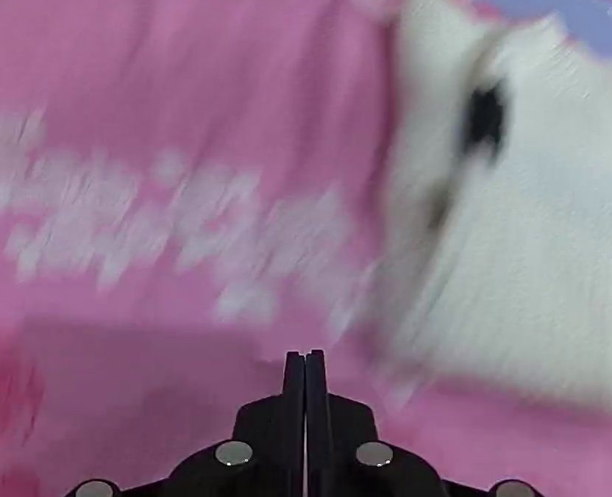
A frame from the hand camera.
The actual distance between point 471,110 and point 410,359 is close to 0.12 m.
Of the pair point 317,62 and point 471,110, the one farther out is point 317,62.
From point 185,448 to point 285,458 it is 0.06 m.
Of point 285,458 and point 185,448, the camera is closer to point 285,458.
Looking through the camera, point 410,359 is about 0.16 m away.
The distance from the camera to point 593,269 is 0.17 m.
